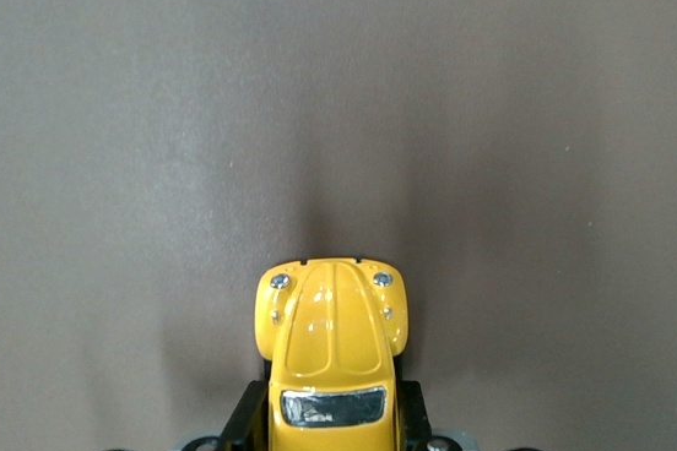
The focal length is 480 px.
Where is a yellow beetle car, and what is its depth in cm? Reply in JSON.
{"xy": [330, 314], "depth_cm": 13.2}
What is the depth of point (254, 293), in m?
0.16
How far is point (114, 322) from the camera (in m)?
0.15
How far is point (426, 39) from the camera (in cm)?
15.4
